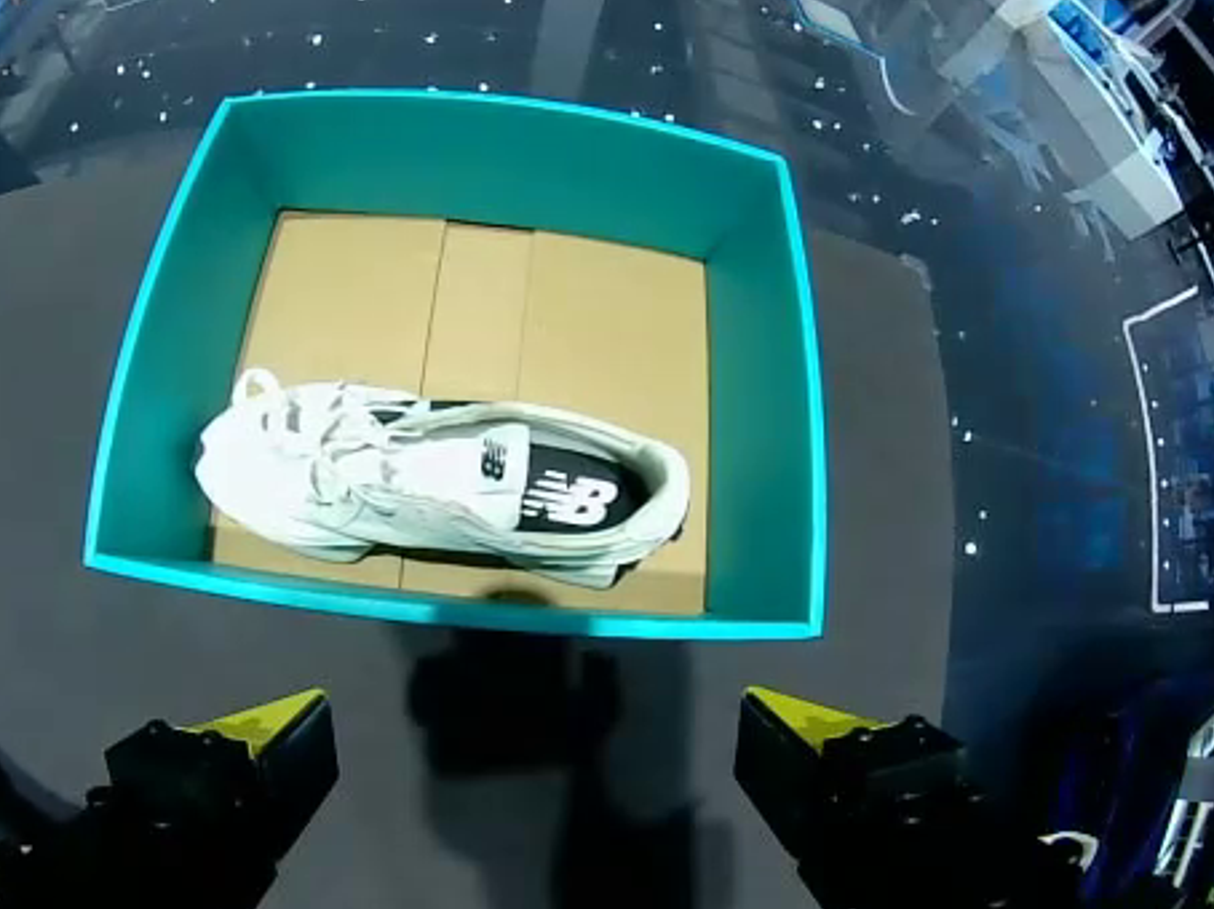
Input: In this image, is the white sneaker near (330, 469) narrower than 1.3 inches?
Output: no
Input: Depth of the shoebox near (445, 244) from the viewer? (in inches)
Output: Somewhere near 15.8 inches.
Input: Estimate the distance from the camera to the teal box near (490, 161). (in inches)
Output: Approximately 13.1 inches.
